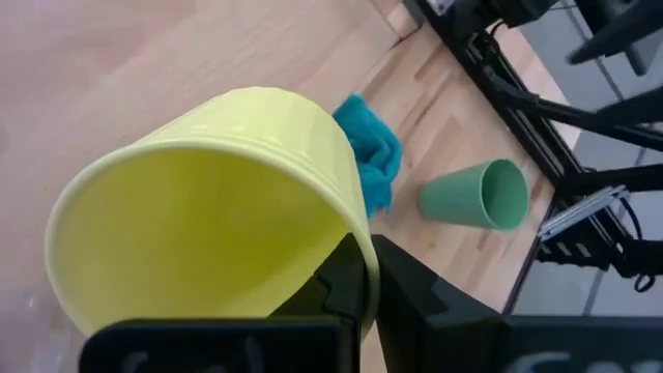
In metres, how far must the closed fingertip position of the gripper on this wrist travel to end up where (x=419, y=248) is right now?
0.390

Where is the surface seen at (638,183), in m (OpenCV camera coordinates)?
(0.490, -0.010, 0.535)

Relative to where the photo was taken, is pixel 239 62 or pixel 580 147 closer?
pixel 239 62

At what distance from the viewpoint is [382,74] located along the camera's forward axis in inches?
18.82

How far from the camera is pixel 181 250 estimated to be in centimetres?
13.1

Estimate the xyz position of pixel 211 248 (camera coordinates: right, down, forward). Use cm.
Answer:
(-5.2, 2.5, 14.2)

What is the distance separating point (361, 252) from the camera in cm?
8.9

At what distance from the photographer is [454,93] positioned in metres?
0.539

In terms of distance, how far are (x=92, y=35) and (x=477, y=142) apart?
1.705 feet

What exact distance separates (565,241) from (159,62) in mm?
816

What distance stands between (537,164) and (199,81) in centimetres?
61.4

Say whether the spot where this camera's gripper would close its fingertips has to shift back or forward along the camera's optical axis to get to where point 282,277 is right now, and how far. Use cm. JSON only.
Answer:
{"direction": "forward", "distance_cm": 3.3}

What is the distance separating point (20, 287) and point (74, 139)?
8.3 cm

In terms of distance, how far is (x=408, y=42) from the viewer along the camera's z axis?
19.88 inches

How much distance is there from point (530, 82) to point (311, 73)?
55.8 cm

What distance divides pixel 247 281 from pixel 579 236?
772mm

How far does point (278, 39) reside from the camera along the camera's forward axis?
251 mm

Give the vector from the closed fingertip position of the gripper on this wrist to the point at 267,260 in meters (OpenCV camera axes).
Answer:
(-0.040, 0.012, 0.040)

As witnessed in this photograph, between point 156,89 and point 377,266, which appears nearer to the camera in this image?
point 377,266

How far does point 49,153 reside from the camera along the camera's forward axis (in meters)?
0.183

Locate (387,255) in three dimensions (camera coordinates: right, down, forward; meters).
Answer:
(0.014, 0.017, 0.087)

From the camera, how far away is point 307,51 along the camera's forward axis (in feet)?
0.856

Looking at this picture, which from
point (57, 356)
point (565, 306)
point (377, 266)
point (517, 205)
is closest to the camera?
point (377, 266)

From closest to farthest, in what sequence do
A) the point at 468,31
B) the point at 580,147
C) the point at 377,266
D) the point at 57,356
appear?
1. the point at 377,266
2. the point at 57,356
3. the point at 468,31
4. the point at 580,147

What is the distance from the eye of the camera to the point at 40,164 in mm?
181

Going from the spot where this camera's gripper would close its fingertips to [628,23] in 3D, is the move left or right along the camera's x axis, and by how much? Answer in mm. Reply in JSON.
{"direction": "right", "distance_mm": 117}
